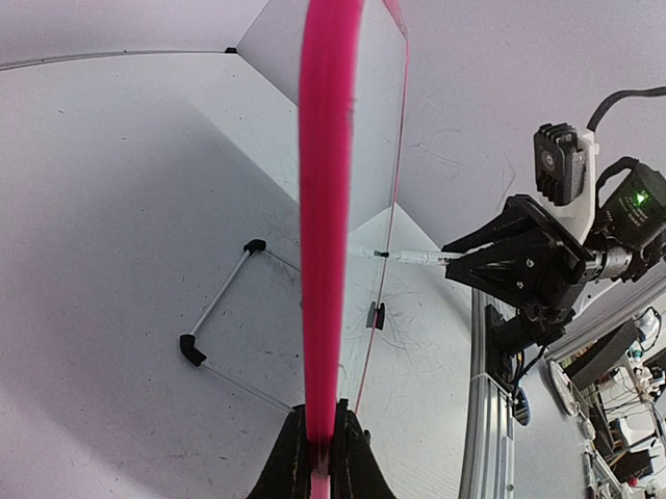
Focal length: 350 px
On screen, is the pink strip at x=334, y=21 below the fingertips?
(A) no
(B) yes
A
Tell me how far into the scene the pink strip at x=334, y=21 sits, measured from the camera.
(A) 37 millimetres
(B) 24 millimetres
A
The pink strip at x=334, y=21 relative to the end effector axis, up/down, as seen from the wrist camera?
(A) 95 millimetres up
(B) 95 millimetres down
A
